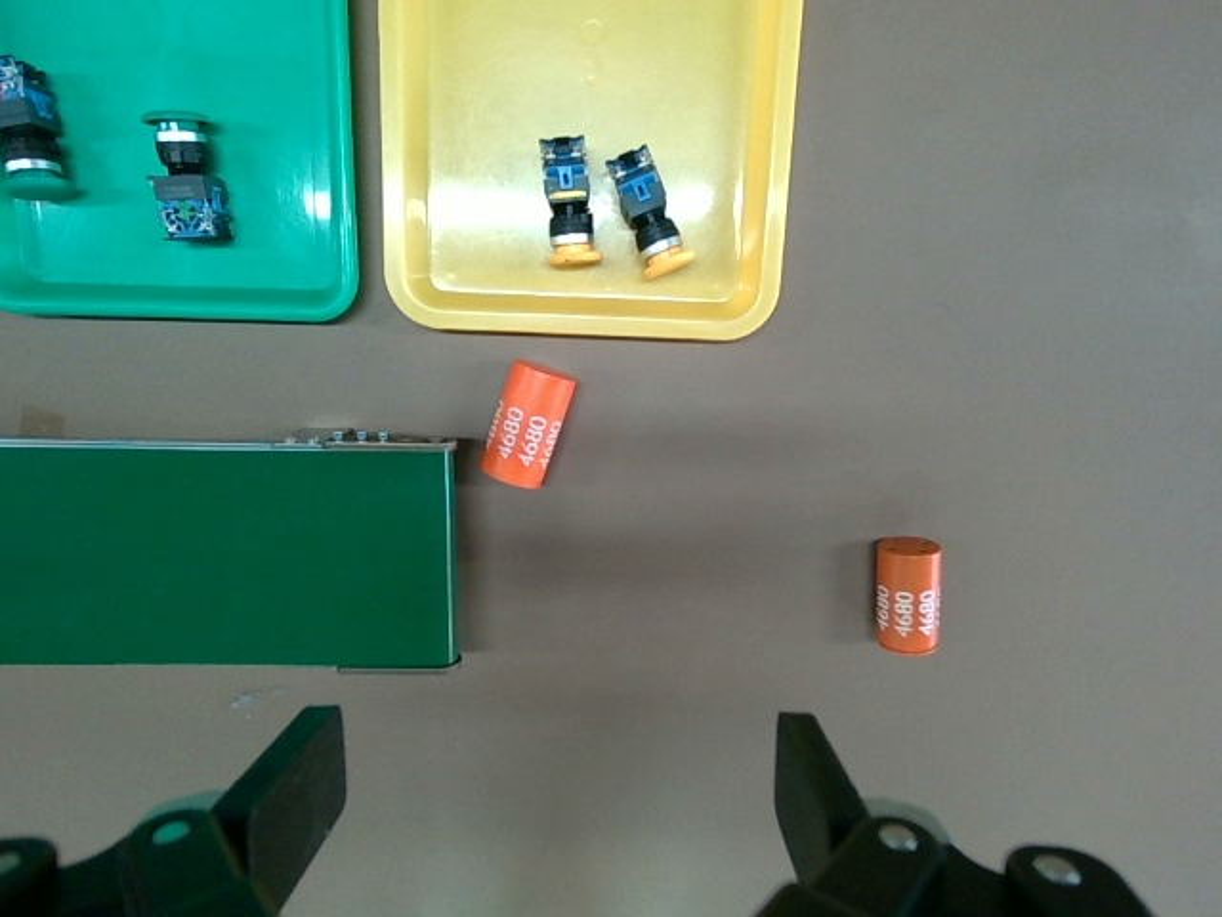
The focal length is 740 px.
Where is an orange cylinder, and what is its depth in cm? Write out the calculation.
Pixel: (905, 581)
Opposite edges: (907, 537), (907, 654)
Size in pixels = 654 − 537 = 117 px
Physical size ≈ 8.7 cm
Distance from the camera = focal length × physical size / size in pixels = 740 × 8.7 / 117 = 55.0 cm
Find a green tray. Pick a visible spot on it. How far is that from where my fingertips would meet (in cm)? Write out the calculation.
Where the fingertips would meet: pixel (567, 730), depth ≈ 16.4 cm
Green tray: pixel (260, 65), depth ≈ 48.3 cm
Ahead = object depth − fingertip depth = 48.3 − 16.4 = 31.9 cm
Right of the fingertips ≈ -22.4 cm
Down from the fingertips ≈ -32.1 cm
Total distance = √(ahead² + right² + down²) = √(31.9² + (-22.4)² + (-32.1)²) = 50.5 cm
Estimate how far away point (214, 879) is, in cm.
9.4
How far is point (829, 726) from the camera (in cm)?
60.4
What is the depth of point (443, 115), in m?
0.495
